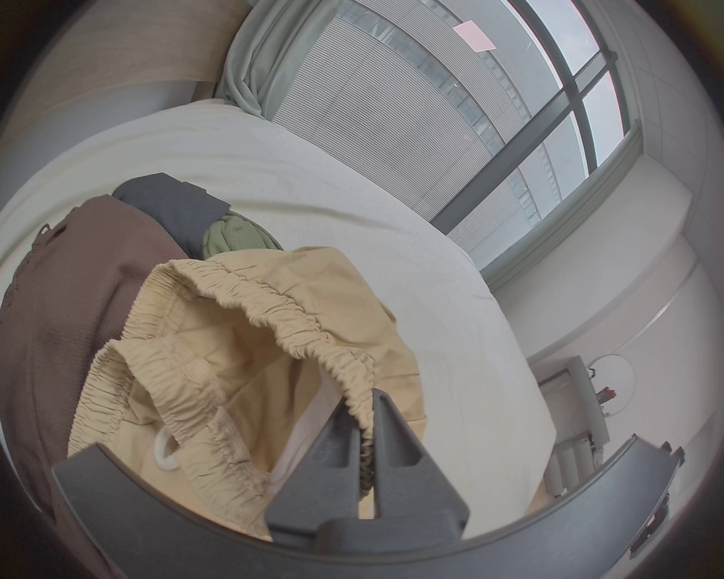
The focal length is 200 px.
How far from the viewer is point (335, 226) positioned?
0.412 m

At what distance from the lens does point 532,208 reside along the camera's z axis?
128.4 centimetres

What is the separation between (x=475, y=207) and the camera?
120.4cm

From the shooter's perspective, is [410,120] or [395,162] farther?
[395,162]

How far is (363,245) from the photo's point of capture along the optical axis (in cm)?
43.9

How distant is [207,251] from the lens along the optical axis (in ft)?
0.538

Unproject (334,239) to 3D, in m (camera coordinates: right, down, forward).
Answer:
(-0.054, -0.099, 0.377)

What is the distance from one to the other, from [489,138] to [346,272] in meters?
1.537

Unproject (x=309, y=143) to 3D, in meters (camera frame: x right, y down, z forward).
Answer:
(-0.241, -0.672, 0.754)

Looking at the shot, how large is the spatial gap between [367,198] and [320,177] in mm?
206

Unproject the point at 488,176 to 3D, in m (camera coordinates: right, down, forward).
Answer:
(0.877, -0.788, 1.090)

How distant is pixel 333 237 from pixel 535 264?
213.5 cm

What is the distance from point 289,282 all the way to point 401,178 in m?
1.294

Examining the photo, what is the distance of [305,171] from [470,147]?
3.836 feet

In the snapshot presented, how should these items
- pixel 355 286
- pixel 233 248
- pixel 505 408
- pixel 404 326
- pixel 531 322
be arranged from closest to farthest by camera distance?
1. pixel 355 286
2. pixel 233 248
3. pixel 404 326
4. pixel 505 408
5. pixel 531 322

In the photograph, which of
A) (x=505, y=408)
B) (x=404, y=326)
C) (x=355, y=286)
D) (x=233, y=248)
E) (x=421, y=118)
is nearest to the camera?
(x=355, y=286)

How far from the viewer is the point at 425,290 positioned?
50.2 centimetres

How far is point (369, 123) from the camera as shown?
0.867m

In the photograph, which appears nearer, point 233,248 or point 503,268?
point 233,248

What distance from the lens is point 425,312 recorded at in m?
0.429

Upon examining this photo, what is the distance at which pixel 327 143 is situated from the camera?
91.2 cm

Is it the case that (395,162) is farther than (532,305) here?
No

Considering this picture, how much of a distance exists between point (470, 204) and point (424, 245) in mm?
784
